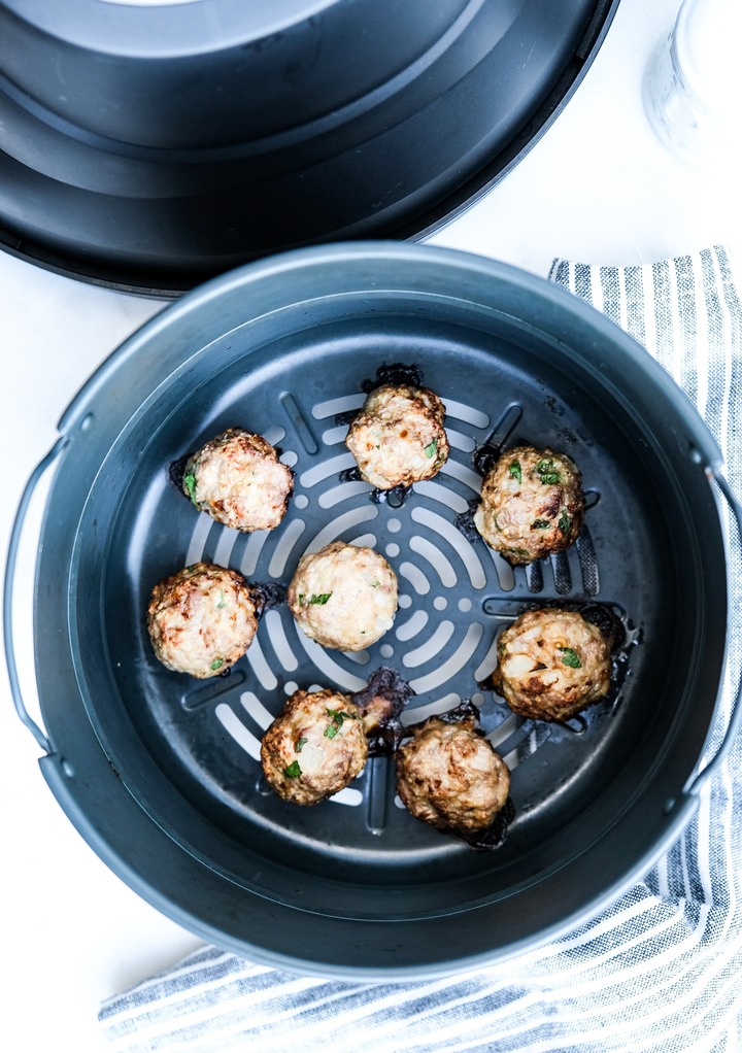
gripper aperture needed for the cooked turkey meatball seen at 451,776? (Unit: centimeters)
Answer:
Probably around 4 centimetres.
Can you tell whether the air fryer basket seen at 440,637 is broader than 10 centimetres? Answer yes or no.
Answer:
yes
